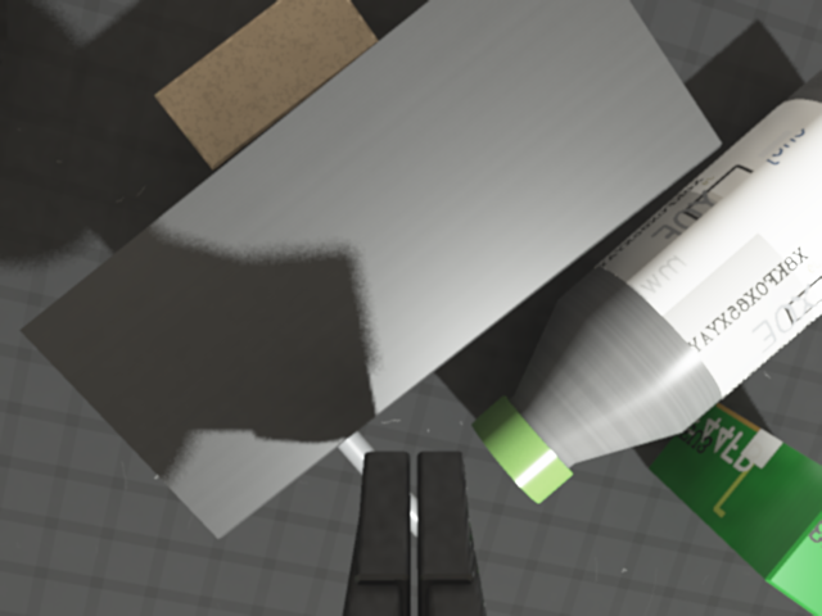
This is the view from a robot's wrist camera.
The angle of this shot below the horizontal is 77°.
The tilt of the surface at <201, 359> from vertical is 90°.
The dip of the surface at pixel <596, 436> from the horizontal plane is 28°.
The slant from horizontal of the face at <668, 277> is 45°.
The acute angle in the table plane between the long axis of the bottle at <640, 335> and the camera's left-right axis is 41°.
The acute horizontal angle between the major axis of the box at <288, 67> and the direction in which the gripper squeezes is 36°.
